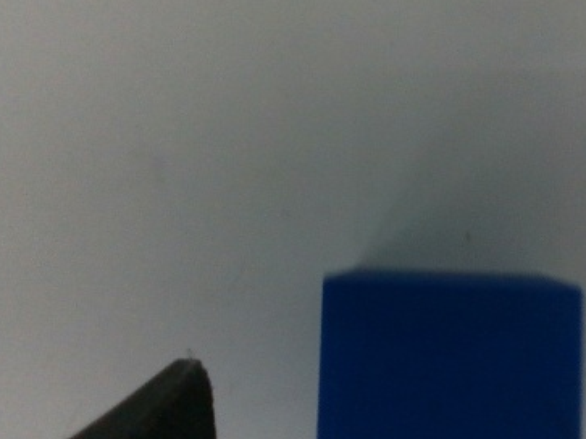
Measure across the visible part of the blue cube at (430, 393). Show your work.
Physical span: about 4.8 cm
Edge pixels: (318, 392), (579, 396)
Span in the image = sqrt((579 - 318)^2 + (396 - 392)^2) = 261 px
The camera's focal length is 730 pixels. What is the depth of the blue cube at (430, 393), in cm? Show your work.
Distance from the camera = focal length * physical span / span in the image = 730 * 4.8 / 261 = 13.4 cm
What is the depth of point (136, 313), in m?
0.187
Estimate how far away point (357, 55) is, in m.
0.187
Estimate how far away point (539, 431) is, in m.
0.133
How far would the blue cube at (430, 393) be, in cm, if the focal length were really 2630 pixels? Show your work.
Distance from the camera = focal length * physical span / span in the image = 2630 * 4.8 / 261 = 48.4 cm
